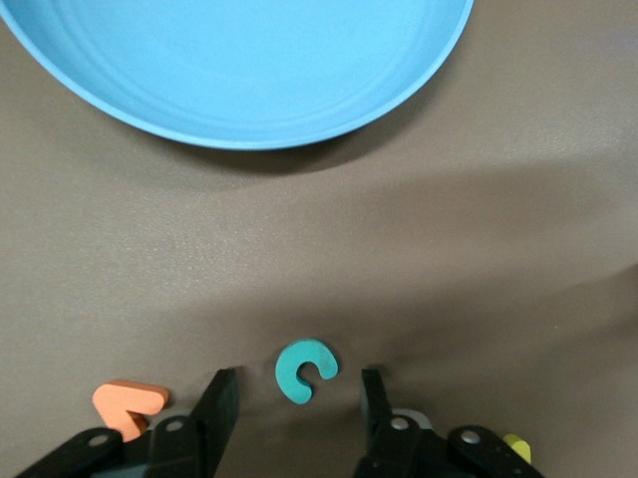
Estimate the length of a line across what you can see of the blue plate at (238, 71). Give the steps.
Real size ≈ 13.9 cm
Opposite edges: (53, 75), (433, 75)
Apparent size = 433 − 53 = 380 px
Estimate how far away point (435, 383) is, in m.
0.166
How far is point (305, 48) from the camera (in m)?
0.172
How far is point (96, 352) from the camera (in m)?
0.152
